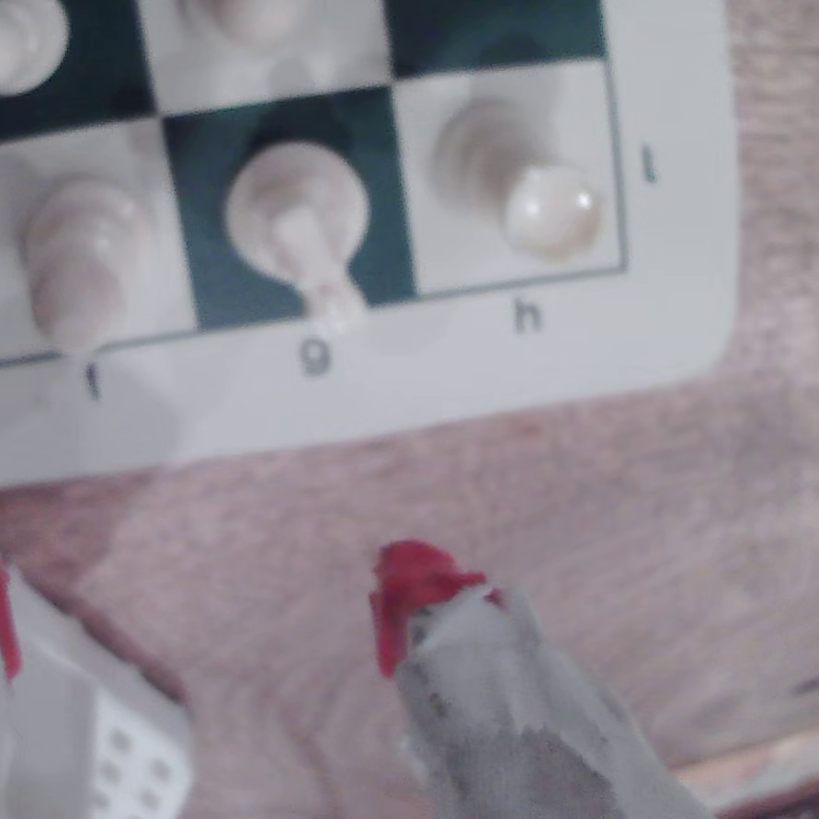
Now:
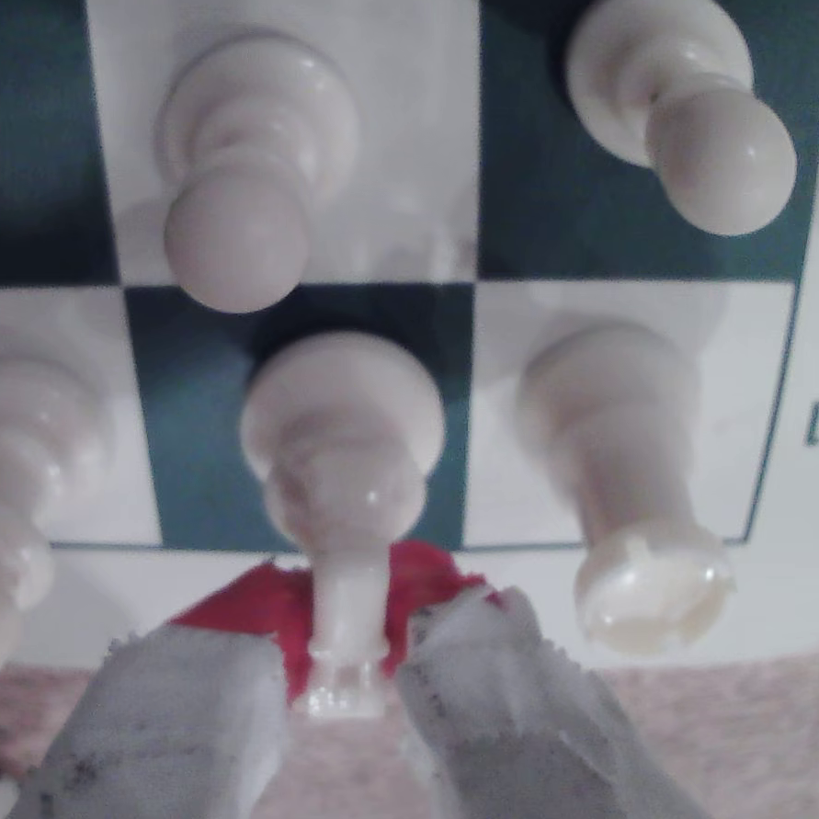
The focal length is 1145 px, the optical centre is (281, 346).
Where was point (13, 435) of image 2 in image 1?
[94, 215]
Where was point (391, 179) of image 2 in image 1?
[326, 19]
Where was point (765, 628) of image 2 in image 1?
[660, 351]
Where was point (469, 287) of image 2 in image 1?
[387, 87]
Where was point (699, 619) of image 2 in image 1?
[586, 224]
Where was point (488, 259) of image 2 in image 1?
[398, 66]
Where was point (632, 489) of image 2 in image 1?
[519, 155]
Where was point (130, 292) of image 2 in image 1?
[165, 119]
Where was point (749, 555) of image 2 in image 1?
[631, 282]
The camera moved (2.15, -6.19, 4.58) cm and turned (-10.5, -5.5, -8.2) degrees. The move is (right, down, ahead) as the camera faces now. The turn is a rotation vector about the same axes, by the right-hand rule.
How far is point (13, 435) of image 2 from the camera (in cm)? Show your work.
In image 1: (94, 215)
Lens distortion: small
Corrected for the turn = (94, 215) rotated by (10.5, 5.5, 8.2) degrees = (237, -20)
Parallax in y = -20 − 435 = -455 px
Pixels from centre = -20 − 346 = -366 px
Depth = (focal length × move down − pixels from centre × move ahead) ÷ parallax = (1145 × (-6.19) − (-366) × 4.58) ÷ (-455) = (-7087.55 − (-1676.28)) ÷ (-455) = -5411.27 ÷ (-455) = 11.9 cm
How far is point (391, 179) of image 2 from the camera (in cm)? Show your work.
In image 1: (326, 19)
Lens distortion: too large to triangulate
Depth by eye ≈ 11.2 cm
